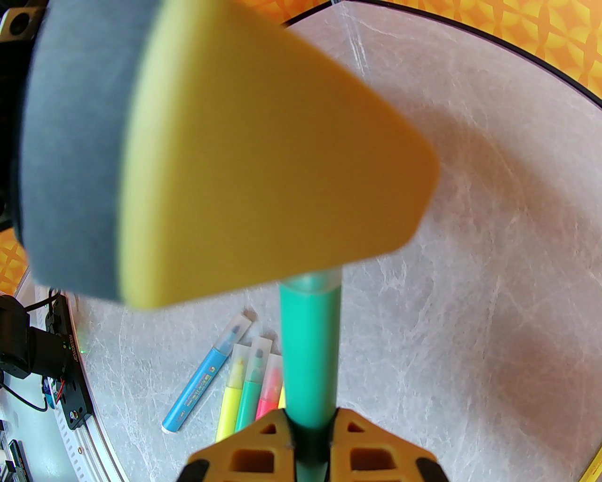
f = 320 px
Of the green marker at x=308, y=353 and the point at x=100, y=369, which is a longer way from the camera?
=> The point at x=100, y=369
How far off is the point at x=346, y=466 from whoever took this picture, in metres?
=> 0.060 metres
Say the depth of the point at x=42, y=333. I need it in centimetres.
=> 28.4 centimetres
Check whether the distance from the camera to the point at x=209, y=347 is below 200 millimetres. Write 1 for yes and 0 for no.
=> 0
